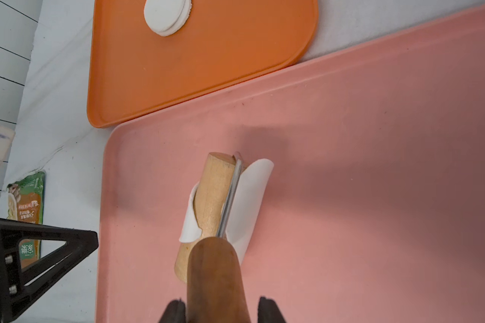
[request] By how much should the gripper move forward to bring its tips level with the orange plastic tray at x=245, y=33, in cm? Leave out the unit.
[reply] 20.5
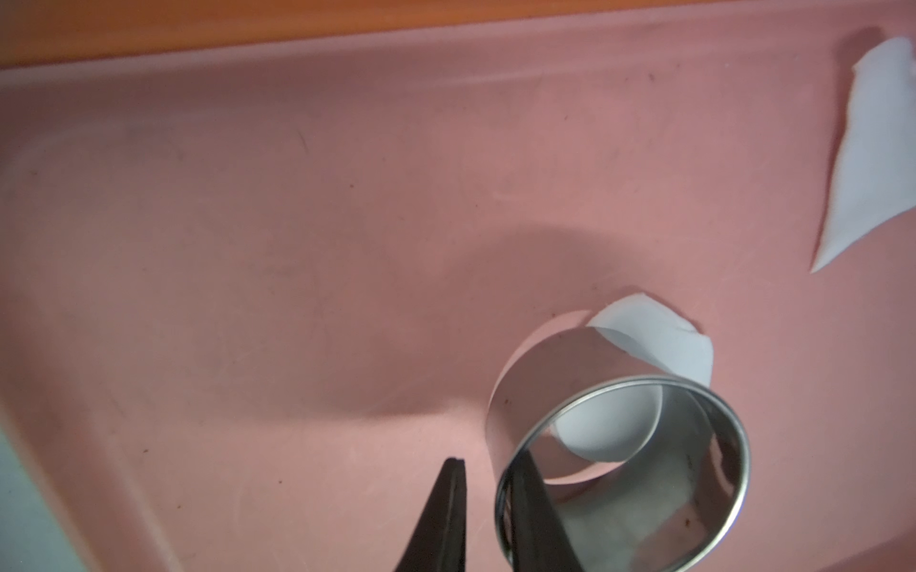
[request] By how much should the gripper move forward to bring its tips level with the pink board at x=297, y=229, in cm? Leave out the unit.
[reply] 2.5
